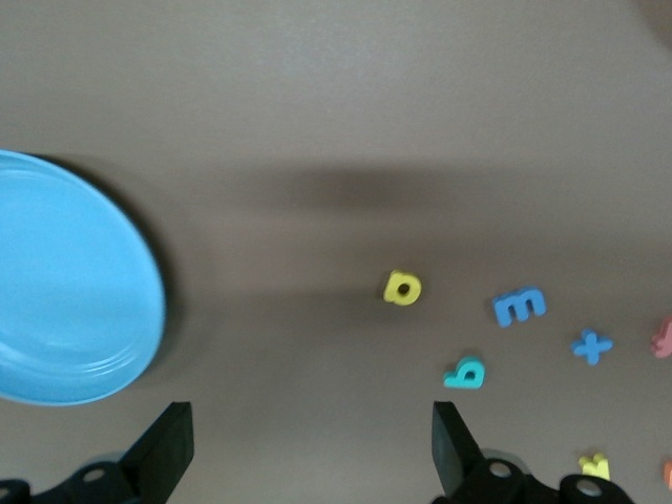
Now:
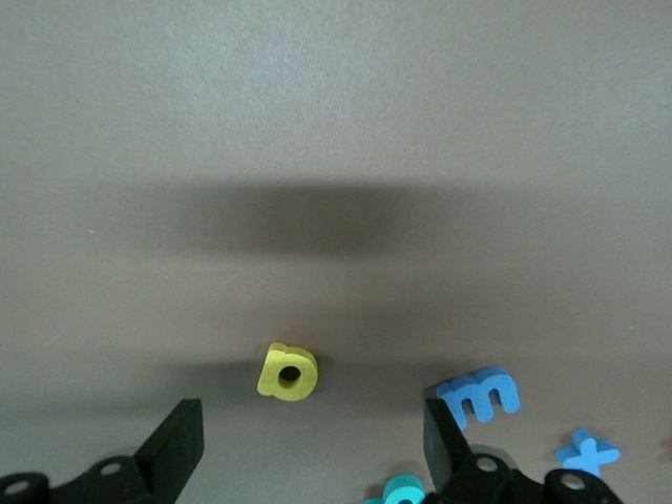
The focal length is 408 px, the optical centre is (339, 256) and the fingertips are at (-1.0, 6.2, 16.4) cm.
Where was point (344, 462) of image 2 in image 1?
[433, 347]
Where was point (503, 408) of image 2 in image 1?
[534, 312]
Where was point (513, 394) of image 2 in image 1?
[542, 303]
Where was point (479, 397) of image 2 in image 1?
[519, 305]
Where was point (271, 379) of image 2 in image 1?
[392, 291]
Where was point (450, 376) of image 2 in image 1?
[502, 290]
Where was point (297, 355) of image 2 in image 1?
[408, 276]
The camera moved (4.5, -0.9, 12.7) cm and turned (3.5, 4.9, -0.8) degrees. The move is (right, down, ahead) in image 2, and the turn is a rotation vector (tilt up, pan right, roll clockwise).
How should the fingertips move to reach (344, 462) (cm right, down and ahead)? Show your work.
In image 1: (433, 347)
Lens distortion: small
Corrected for the turn = (433, 347) rotated by (-3.5, -4.9, 0.8) degrees = (397, 373)
Disparity in y = 373 - 462 = -89 px
Pixels from centre = 373 - 256 = 117 px
Depth = (focal length * move down - pixels from centre * move ahead) / disparity = (408 * (-0.9) - 117 * 12.7) / (-89) = (-367.2 - 1485.9) / (-89) = -1853.1 / (-89) = 20.8 cm
Right of the camera = (x - centre x) * depth / focal length = (344 - 339) * 20.8 / 408 = 0.3 cm
Down from the camera = (y - centre y) * depth / focal length = (462 - 256) * 20.8 / 408 = 10.5 cm
Offset = (right, down, depth) - fingertips = (0.3, 10.5, 20.8) - (-1.0, 6.2, 16.4) = (1.3, 4.3, 4.4) cm
If I closed now, would that point be between the fingertips? no
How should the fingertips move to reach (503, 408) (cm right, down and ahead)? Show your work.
In image 1: (534, 312)
Lens distortion: small
Corrected for the turn = (534, 312) rotated by (-3.5, -4.9, 0.8) degrees = (494, 338)
Disparity in y = 338 - 408 = -70 px
Pixels from centre = 338 - 256 = 82 px
Depth = (focal length * move down - pixels from centre * move ahead) / disparity = (408 * (-0.9) - 82 * 12.7) / (-70) = (-367.2 - 1041.4) / (-70) = -1408.6 / (-70) = 20.1 cm
Right of the camera ≈ 8.2 cm
Down from the camera ≈ 7.6 cm
Offset = (right, down, depth) - fingertips = (8.2, 7.6, 20.1) - (-1.0, 6.2, 16.4) = (9.2, 1.4, 3.7) cm
If I closed now, would that point be between the fingertips? no
